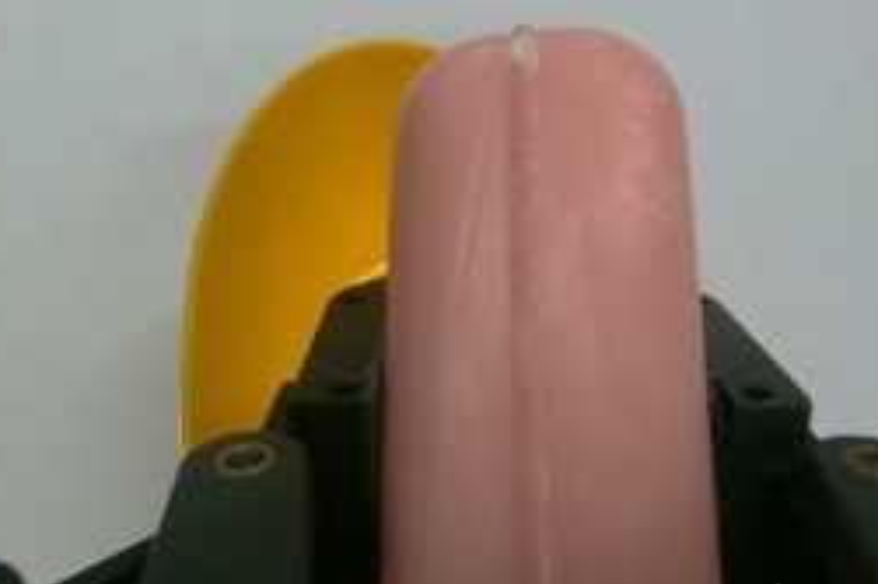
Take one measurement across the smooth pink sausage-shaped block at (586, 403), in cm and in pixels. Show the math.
Real size ≈ 3.3 cm
Edge pixels: (386, 403), (704, 403)
Size in pixels = 704 - 386 = 318 px
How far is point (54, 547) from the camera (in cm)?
14.5
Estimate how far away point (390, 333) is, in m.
0.083
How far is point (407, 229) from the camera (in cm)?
8.4
